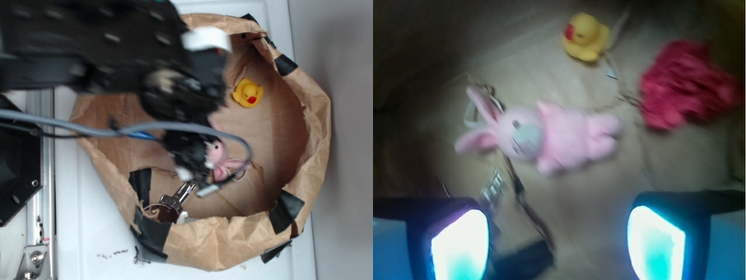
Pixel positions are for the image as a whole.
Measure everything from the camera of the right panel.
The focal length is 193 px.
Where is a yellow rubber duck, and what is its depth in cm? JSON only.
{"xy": [585, 38], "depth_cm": 12.6}
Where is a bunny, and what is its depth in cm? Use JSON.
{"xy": [548, 137], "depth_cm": 11.9}
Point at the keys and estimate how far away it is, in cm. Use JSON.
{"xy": [492, 186], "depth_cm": 14.7}
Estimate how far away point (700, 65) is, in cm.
9.7
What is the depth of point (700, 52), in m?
0.106
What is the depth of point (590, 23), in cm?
12.3
